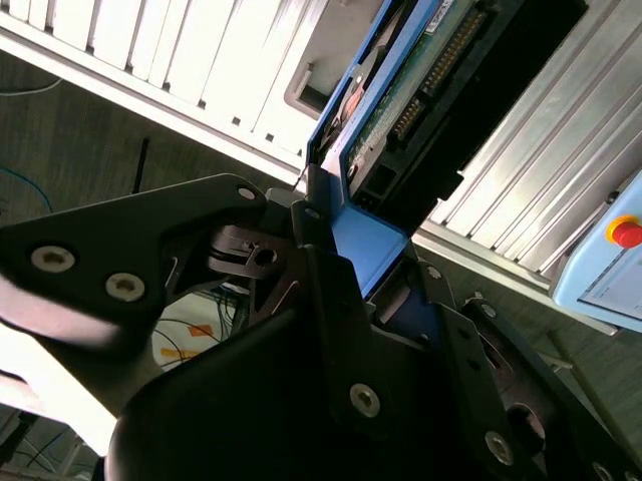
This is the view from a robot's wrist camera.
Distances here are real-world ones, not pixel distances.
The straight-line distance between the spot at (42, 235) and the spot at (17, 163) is 163.1 centimetres.
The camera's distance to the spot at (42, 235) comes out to 7.0 centimetres.
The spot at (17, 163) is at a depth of 134.4 centimetres.
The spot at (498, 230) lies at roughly 50.1 centimetres from the camera.
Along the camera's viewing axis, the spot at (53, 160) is 133.4 centimetres out.
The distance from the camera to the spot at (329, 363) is 7.1 centimetres.
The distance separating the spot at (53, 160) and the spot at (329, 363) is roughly 158.0 centimetres.
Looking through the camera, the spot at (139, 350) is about 7.0 centimetres away.
